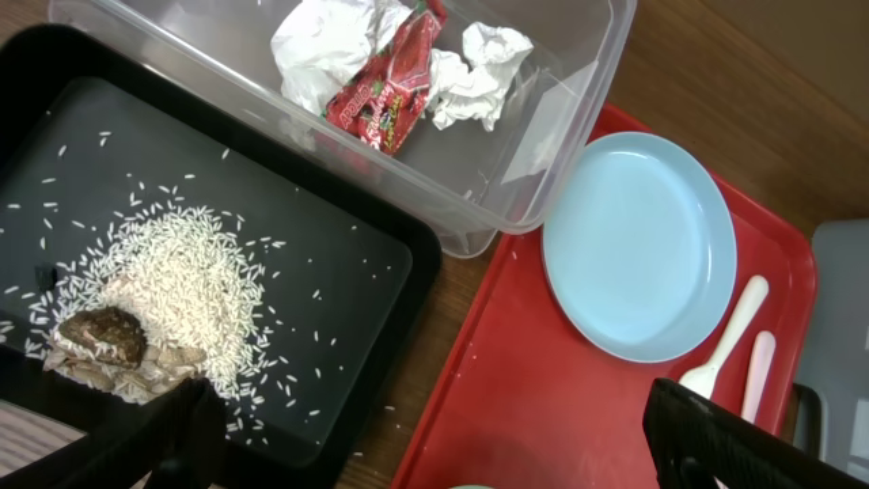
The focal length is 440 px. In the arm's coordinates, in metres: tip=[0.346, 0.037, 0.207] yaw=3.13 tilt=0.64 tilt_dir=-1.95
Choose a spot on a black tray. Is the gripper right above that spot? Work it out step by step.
Black tray: at (360, 253)
Where the gripper would land: (352, 334)
Offset right in the picture ≈ 0.003 m
Offset up in the picture ≈ 0.055 m
Picture right, in the arm's axes = (cos(yaw), sin(yaw)) = (cos(3.13), sin(3.13)) = (-1.000, 0.012)
Picture up, in the arm's axes = (-sin(yaw), cos(yaw)) = (-0.012, -1.000)
Move = offset right * picture right + offset up * picture up = 0.003 * (-1.000, 0.012) + 0.055 * (-0.012, -1.000) = (-0.004, -0.055) m
Target = tip + move = (0.346, 0.037) + (-0.004, -0.055) = (0.342, -0.018) m
Length of the move = sqrt((-0.004)^2 + (-0.055)^2) = 0.055 m
Lined up (within 0.02 m)? 0.055 >= 0.02, so no
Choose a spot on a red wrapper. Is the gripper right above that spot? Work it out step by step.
Red wrapper: at (375, 109)
Where the gripper would land: (352, 334)
Offset right in the picture ≈ 0.007 m
Offset up in the picture ≈ 0.151 m
Picture right, in the arm's axes = (cos(yaw), sin(yaw)) = (cos(3.13), sin(3.13)) = (-1.000, 0.012)
Picture up, in the arm's axes = (-sin(yaw), cos(yaw)) = (-0.012, -1.000)
Move = offset right * picture right + offset up * picture up = 0.007 * (-1.000, 0.012) + 0.151 * (-0.012, -1.000) = (-0.009, -0.151) m
Target = tip + move = (0.346, 0.037) + (-0.009, -0.151) = (0.337, -0.114) m
Length of the move = sqrt((-0.009)^2 + (-0.151)^2) = 0.151 m
Lined up (within 0.02 m)? 0.151 >= 0.02, so no
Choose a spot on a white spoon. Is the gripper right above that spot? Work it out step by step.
White spoon: at (698, 379)
Where the gripper would land: (352, 334)
Offset right in the picture ≈ 0.281 m
Offset up in the picture ≈ -0.039 m
Picture right, in the arm's axes = (cos(yaw), sin(yaw)) = (cos(3.13), sin(3.13)) = (-1.000, 0.012)
Picture up, in the arm's axes = (-sin(yaw), cos(yaw)) = (-0.012, -1.000)
Move = offset right * picture right + offset up * picture up = 0.281 * (-1.000, 0.012) + (-0.039) * (-0.012, -1.000) = (-0.281, 0.042) m
Target = tip + move = (0.346, 0.037) + (-0.281, 0.042) = (0.065, 0.079) m
Length of the move = sqrt((-0.281)^2 + 0.042^2) = 0.284 m
Lined up (within 0.02 m)? 0.284 >= 0.02, so no
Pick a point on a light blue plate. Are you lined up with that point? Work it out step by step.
Light blue plate: at (638, 228)
Where the gripper would land: (352, 334)
Offset right in the picture ≈ 0.234 m
Offset up in the picture ≈ 0.086 m
Picture right, in the arm's axes = (cos(yaw), sin(yaw)) = (cos(3.13), sin(3.13)) = (-1.000, 0.012)
Picture up, in the arm's axes = (-sin(yaw), cos(yaw)) = (-0.012, -1.000)
Move = offset right * picture right + offset up * picture up = 0.234 * (-1.000, 0.012) + 0.086 * (-0.012, -1.000) = (-0.235, -0.083) m
Target = tip + move = (0.346, 0.037) + (-0.235, -0.083) = (0.111, -0.046) m
Length of the move = sqrt((-0.235)^2 + (-0.083)^2) = 0.249 m
Lined up (within 0.02 m)? 0.249 >= 0.02, so no
